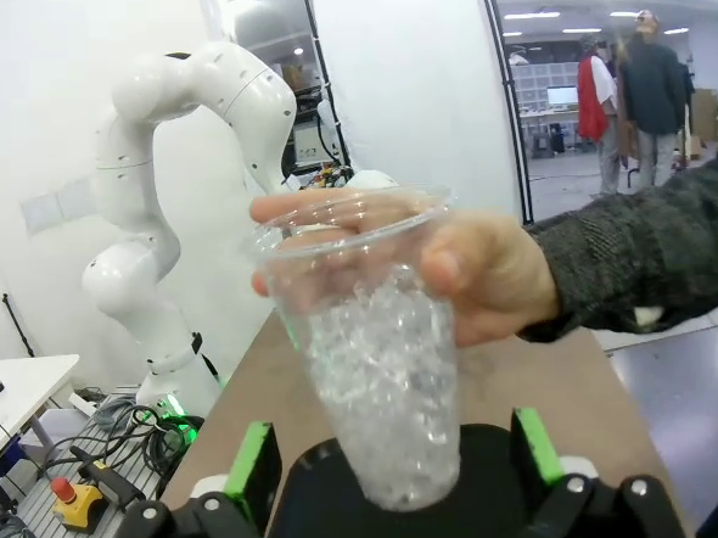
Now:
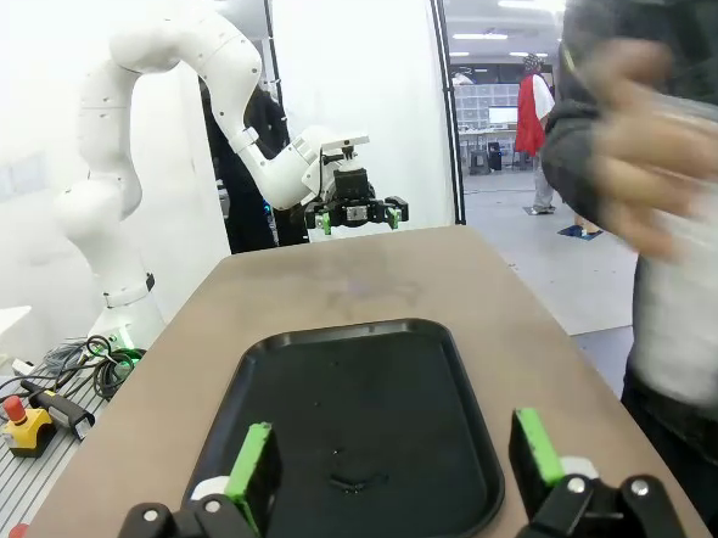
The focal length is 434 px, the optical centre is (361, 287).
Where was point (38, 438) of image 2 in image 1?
[89, 516]
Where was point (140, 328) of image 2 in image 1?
[189, 393]
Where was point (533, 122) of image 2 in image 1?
[594, 106]
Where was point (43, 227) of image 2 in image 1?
[94, 250]
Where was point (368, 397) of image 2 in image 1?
[428, 536]
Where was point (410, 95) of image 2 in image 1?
[468, 90]
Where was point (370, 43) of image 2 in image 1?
[421, 37]
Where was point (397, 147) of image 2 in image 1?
[458, 147]
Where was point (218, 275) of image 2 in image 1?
[268, 335]
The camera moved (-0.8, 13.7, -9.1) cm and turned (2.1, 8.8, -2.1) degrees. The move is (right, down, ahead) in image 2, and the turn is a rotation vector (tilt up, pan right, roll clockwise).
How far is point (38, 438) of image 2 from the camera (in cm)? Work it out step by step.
In image 1: (89, 516)
Lens distortion: too large to triangulate
Depth by eye ≈ 57.4 cm
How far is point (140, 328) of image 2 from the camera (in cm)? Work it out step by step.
In image 1: (189, 393)
Lens distortion: too large to triangulate
Depth by eye ≈ 81.3 cm
